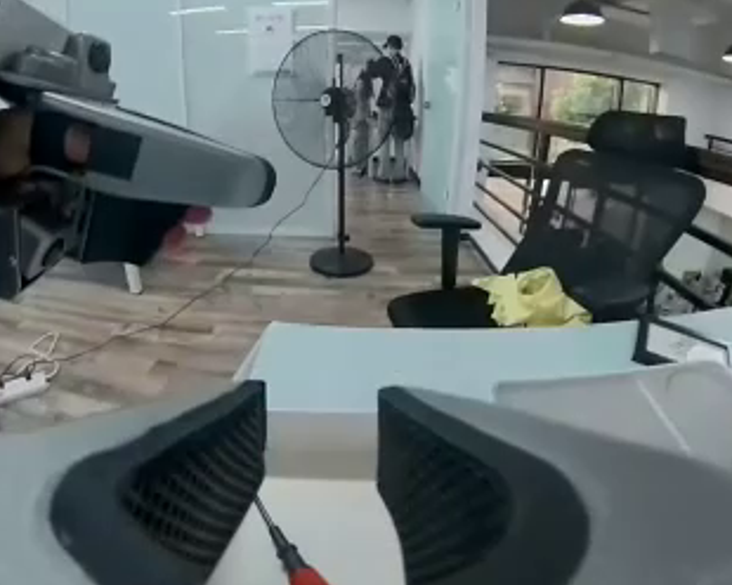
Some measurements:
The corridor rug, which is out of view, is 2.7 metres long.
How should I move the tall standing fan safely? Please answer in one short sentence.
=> Switch it off and unplug it first, then carry it upright by its pole.
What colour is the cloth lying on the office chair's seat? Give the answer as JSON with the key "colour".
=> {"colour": "yellow"}
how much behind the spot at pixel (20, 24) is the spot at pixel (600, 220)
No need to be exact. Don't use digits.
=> Ninety-seven centimetres.
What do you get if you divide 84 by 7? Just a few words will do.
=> It's twelve
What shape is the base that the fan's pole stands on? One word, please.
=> Round
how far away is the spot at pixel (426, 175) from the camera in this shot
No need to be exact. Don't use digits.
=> Three hundred forty centimetres.
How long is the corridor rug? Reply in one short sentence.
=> The corridor rug is 2.7 metres long.
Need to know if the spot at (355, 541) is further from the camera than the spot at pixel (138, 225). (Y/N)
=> Y.
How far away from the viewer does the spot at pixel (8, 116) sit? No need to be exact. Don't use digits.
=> Nine centimetres.
